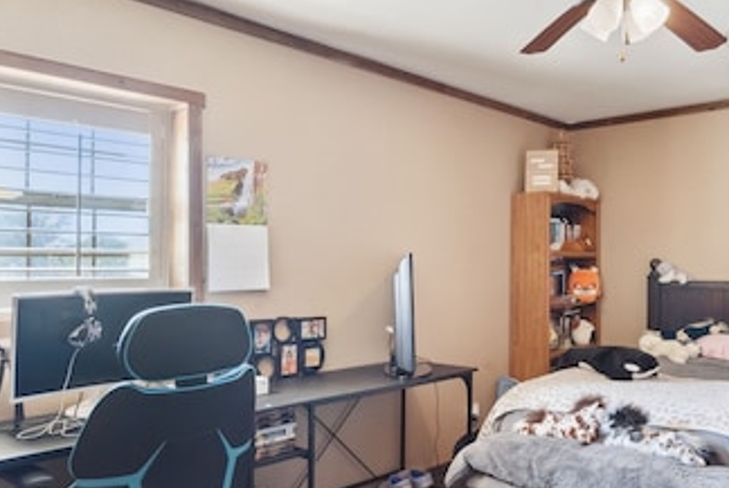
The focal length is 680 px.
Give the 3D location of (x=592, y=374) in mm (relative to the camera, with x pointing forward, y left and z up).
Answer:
(3590, -1269, -727)

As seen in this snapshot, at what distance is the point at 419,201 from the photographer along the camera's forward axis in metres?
4.25

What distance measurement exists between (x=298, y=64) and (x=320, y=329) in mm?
1378

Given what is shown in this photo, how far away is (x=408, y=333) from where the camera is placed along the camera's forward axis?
3461 mm

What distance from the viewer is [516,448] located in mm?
2724

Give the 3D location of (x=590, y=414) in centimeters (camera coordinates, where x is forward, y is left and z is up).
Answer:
(278, -97, -74)

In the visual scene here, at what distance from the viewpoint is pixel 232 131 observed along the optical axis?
3393mm

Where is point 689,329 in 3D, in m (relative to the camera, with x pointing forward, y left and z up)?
(4.32, -2.22, -0.59)

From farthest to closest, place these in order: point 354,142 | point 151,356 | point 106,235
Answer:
point 354,142 → point 106,235 → point 151,356

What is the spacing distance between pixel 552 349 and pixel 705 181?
5.36ft

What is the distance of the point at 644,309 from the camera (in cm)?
482

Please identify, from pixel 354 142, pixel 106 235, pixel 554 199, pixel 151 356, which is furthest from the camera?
pixel 554 199

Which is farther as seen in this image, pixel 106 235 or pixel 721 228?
pixel 721 228

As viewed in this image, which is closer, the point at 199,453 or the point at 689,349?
the point at 199,453

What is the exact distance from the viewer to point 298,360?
11.5 feet

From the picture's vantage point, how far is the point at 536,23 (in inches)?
126

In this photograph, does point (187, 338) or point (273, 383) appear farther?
point (273, 383)

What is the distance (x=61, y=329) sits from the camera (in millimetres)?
2609

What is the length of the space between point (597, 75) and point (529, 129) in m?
1.11

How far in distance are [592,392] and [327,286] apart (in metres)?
1.51

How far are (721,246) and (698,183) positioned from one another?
0.48 meters

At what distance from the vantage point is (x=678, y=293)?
4.58 m

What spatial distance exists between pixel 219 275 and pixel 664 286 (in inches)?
124
